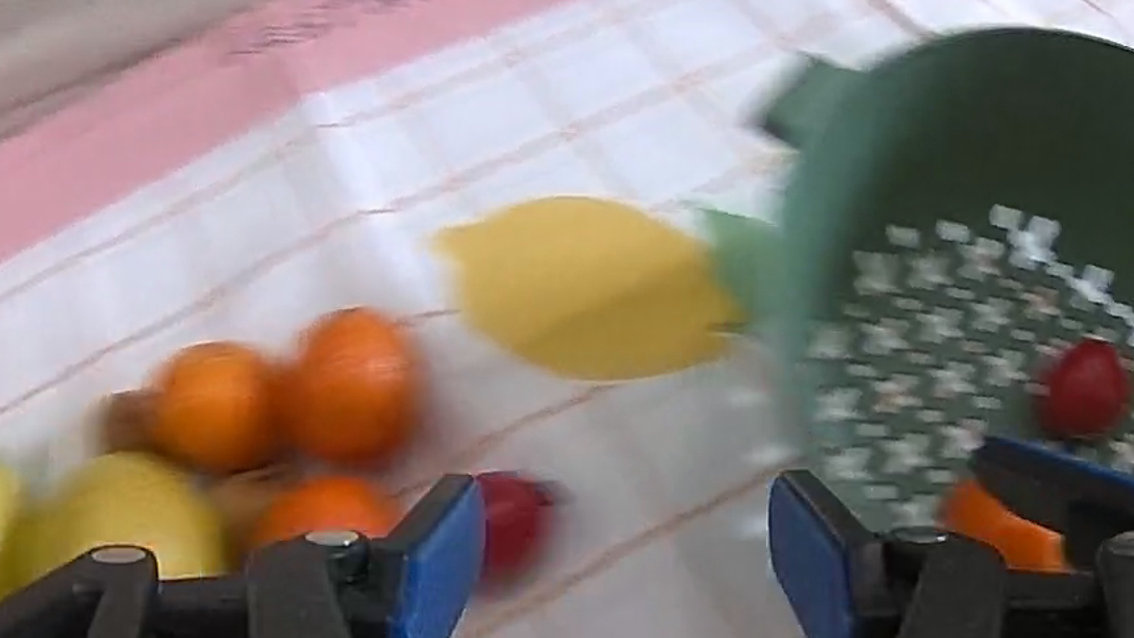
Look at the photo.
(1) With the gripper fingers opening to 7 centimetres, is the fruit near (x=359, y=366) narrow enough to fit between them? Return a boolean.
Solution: true
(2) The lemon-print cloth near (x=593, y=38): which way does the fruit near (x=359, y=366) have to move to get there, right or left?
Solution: right
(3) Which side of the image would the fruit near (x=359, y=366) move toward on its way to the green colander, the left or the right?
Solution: right
